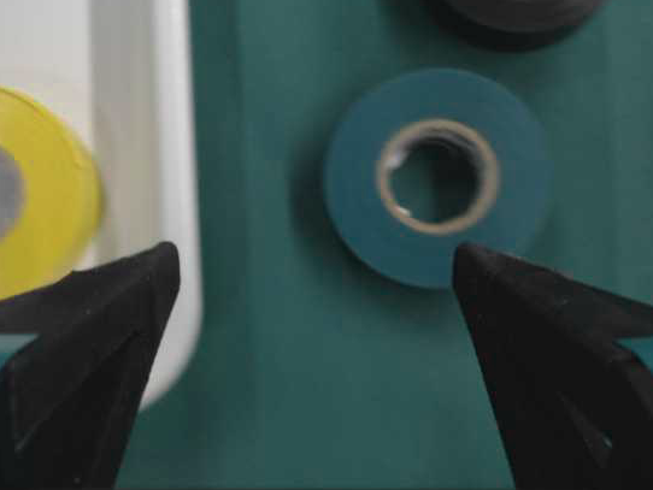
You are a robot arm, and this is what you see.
the point at (256, 283) depth value - 257 millimetres
the point at (163, 136) vs the point at (518, 383) closest - the point at (518, 383)
measured depth of the point at (464, 305) - 160 millimetres
straight-line distance the point at (268, 236) to the point at (256, 283) - 16 millimetres
lens-to-point at (522, 319) distance - 123 millimetres
measured depth of the point at (253, 421) - 251 millimetres
